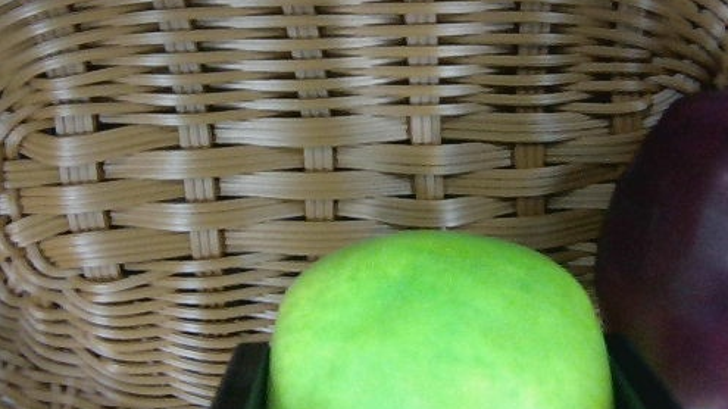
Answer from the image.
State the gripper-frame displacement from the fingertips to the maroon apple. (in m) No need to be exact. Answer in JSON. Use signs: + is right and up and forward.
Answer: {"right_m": 0.06, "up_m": 0.03, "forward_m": -0.01}
